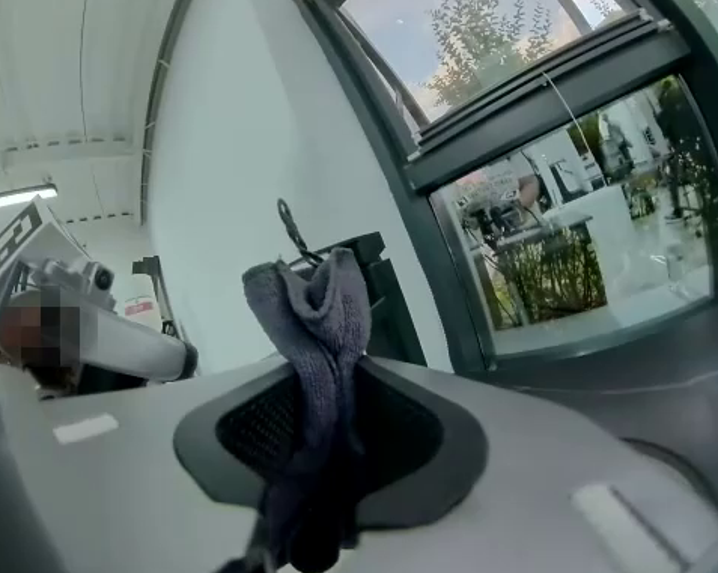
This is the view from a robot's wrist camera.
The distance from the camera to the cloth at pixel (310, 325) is 3.8 inches.
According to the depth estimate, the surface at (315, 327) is 3.8 inches from the camera.
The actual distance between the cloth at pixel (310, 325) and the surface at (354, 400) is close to 1.7 inches.
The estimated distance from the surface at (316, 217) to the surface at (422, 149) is 12.4 inches.
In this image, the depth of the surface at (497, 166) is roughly 17.7 inches.
